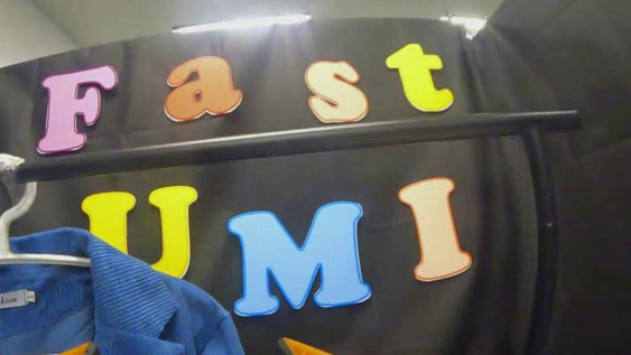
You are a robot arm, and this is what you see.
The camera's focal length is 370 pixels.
what is distance of pixel <314, 222> to the camera
Roughly is fine. Say it as you would aloud. Ninety centimetres
In this picture, how far from the camera is pixel <303, 341>? Roughly is fine. Say it as you would aloud. Eighty-two centimetres
What's the camera's distance to pixel <279, 74>? Roughly is fine. Say it as you would aloud. One hundred two centimetres
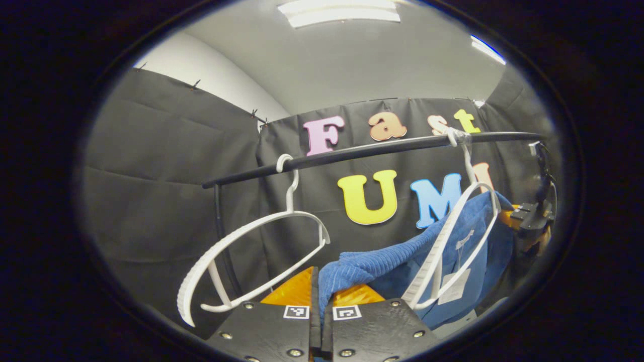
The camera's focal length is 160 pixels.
what is distance of pixel <329, 126> to the camera
Roughly is fine. Say it as you would aloud. One hundred two centimetres
In this picture, how far from the camera is pixel <186, 172>? Roughly is fine. Say it as you would aloud. Fifty-seven centimetres
What's the camera's distance to the black rail at <382, 149>? Roughly is fine. Say it as you would aloud. Twenty centimetres
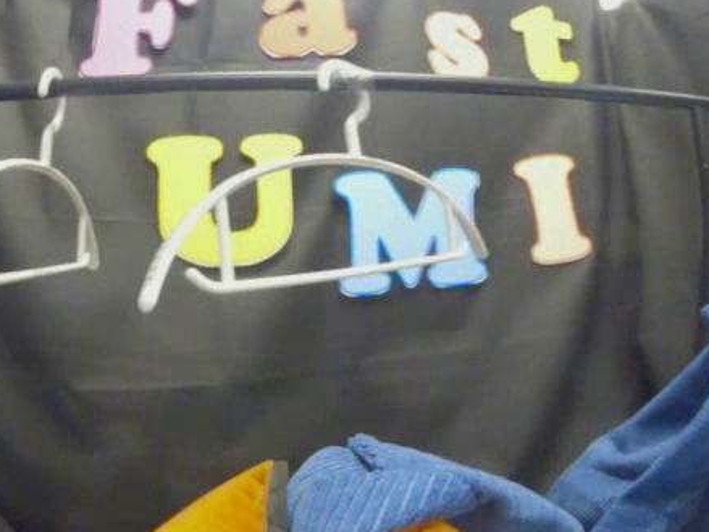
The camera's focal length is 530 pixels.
what is distance of the rack at <301, 83> to the camera
Roughly is fine. Say it as you would aloud. Forty-one centimetres
In this picture, how far from the camera is pixel <483, 88>? Roughly is fine. Say it as you would aloud. Forty-five centimetres
What's the camera's distance to pixel <651, 65>? Roughly is fine. Say it as you would aloud. One hundred sixteen centimetres
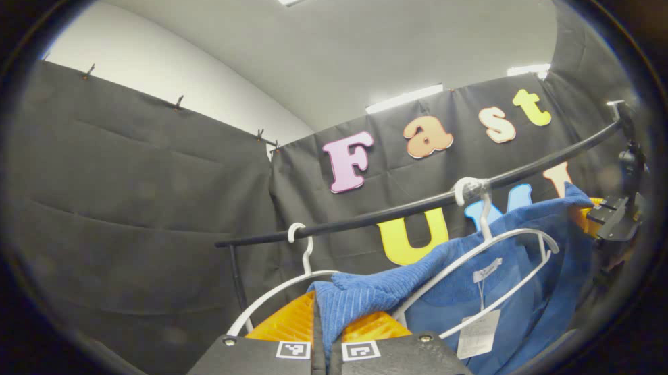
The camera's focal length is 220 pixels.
what is distance of the black rail at <396, 211> to the camera
Roughly is fine. Say it as you would aloud. Twenty-seven centimetres
In this picture, how far from the camera is pixel <256, 26>? Roughly is fine. Say it as you would aloud. One hundred thirty-three centimetres
What's the camera's distance to pixel <422, 197>? Roughly is fine. Say it as you would aloud. Ninety-one centimetres
